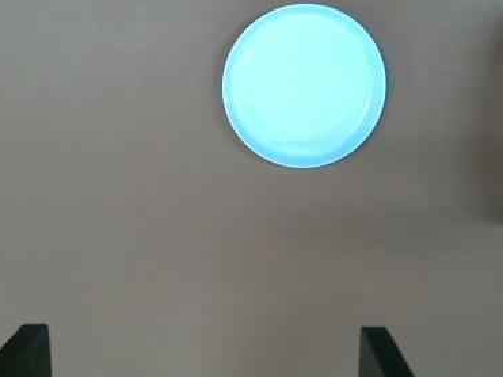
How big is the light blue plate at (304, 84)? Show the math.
Actual size ≈ 18.5 cm
Opposite edges: (304, 4), (304, 167)
Size in pixels = 167 - 4 = 163 px
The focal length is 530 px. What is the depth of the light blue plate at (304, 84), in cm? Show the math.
Depth = focal length · actual size / size in pixels = 530 · 18.5 / 163 = 60.2 cm
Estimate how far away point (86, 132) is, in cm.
63.7
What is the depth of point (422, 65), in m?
0.609
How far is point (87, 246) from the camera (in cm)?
65.9
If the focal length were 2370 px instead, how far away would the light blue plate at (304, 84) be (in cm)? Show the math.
Depth = focal length · actual size / size in pixels = 2370 · 18.5 / 163 = 269.0 cm
